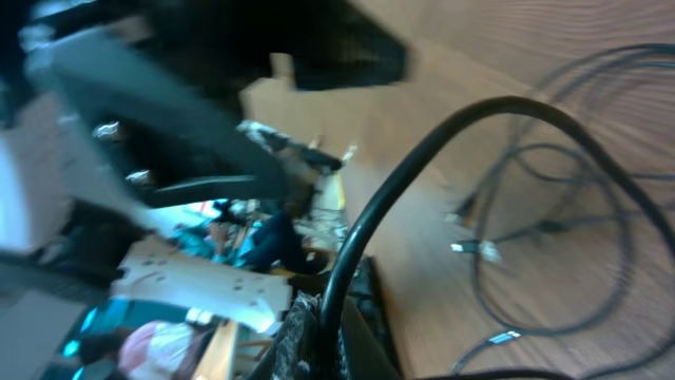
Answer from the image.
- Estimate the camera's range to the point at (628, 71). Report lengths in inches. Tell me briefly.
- About 12.4 in from the camera.
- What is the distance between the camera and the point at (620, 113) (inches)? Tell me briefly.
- Roughly 12.0 in from the viewpoint.
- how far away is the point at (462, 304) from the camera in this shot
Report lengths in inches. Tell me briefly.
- Roughly 15.3 in from the viewpoint.
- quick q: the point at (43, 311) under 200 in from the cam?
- Yes
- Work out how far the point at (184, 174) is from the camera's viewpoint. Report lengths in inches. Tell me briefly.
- Depth: 4.8 in.
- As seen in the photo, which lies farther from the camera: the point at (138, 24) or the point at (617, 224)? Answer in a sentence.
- It's the point at (617, 224).
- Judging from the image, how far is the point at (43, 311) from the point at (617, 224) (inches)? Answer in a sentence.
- The distance is about 177.2 in.
